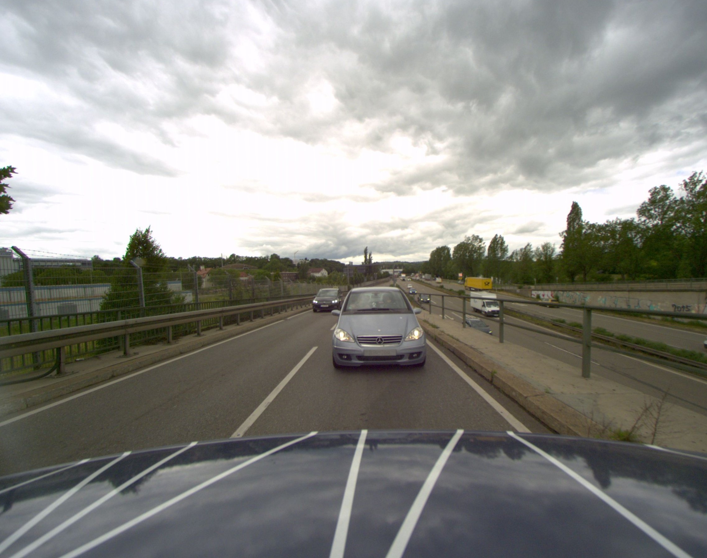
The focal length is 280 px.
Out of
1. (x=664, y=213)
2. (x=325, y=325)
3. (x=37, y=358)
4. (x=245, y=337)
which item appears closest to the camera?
(x=37, y=358)

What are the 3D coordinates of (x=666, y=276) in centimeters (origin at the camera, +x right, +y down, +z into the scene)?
(5647, -52, 4909)

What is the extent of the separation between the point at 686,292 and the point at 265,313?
4320 cm

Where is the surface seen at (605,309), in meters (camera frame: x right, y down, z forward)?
(36.60, 4.41, 39.65)

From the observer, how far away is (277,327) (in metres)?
12.6

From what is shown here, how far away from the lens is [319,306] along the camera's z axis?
1881 centimetres

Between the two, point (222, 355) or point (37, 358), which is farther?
point (222, 355)

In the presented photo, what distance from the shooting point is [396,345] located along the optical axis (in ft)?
15.9

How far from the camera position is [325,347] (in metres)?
8.03

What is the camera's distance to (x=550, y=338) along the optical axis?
83.5 ft

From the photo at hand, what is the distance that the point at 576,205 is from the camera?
65.5 metres

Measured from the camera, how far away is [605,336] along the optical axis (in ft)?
74.6

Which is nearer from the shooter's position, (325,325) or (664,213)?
(325,325)

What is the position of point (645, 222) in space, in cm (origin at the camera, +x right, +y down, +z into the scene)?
(4768, -925, 4482)

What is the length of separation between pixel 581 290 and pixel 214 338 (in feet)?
182

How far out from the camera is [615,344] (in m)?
22.0

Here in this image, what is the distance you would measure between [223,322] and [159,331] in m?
4.68

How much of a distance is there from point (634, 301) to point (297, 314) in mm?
43881

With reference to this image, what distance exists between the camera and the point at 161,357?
272 inches

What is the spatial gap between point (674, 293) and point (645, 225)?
100ft

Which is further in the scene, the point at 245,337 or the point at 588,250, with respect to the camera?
the point at 588,250

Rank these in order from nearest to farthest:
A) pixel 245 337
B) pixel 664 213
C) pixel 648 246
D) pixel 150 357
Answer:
pixel 150 357
pixel 245 337
pixel 664 213
pixel 648 246

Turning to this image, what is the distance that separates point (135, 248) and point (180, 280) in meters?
3.16
